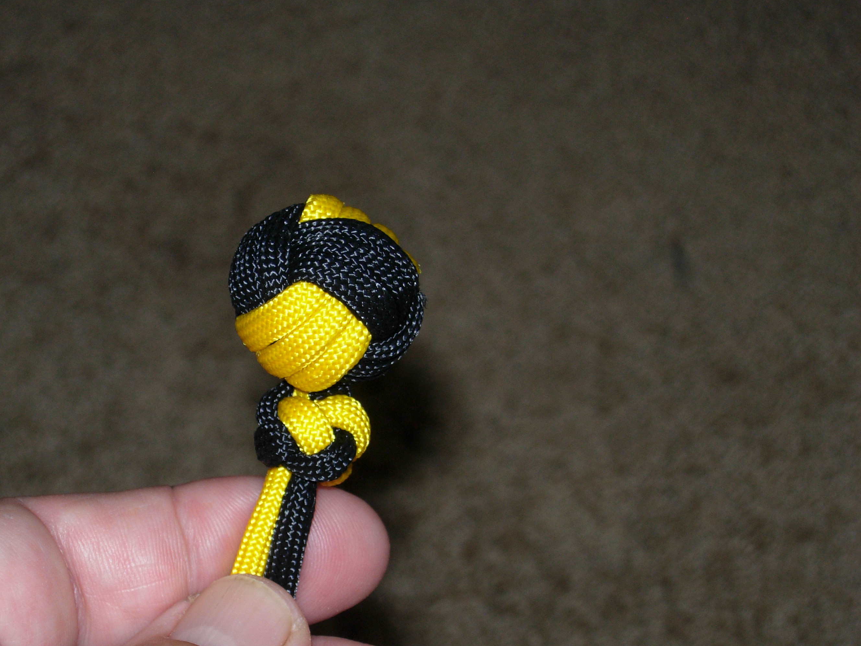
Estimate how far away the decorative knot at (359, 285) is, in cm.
35.7
